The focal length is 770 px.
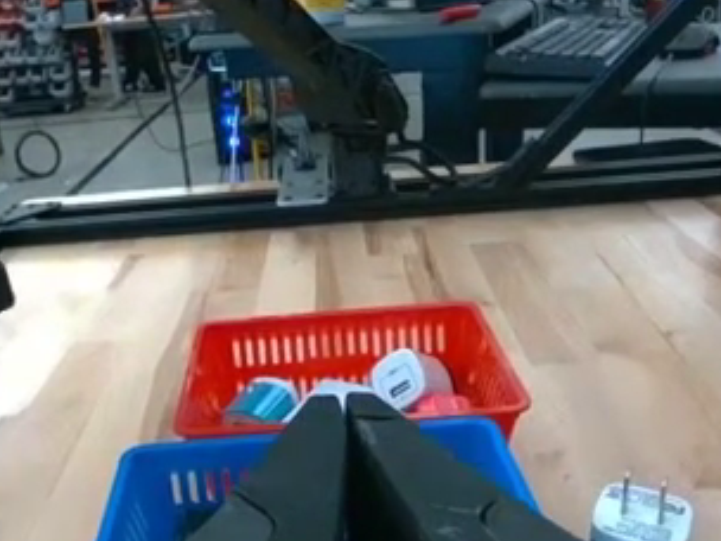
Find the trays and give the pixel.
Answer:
(454,442)

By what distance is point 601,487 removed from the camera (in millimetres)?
367

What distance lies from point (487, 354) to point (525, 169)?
417mm

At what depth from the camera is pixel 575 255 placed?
2.105 ft

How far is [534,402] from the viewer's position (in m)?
0.440

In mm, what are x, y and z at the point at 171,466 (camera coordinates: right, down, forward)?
(-77, 80, 306)

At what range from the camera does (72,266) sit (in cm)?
67.7

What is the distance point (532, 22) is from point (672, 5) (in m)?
0.540

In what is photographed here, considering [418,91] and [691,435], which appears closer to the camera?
[691,435]

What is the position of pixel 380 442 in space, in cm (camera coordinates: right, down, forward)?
(0.2, 1.9, 8.7)

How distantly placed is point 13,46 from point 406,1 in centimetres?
397.4

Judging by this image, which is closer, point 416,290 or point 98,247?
point 416,290

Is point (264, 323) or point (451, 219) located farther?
point (451, 219)

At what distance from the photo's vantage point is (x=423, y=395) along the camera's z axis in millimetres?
382

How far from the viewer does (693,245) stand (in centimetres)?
64.5

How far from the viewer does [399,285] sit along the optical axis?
1.976ft

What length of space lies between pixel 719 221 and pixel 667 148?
204 mm

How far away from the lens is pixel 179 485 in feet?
1.011
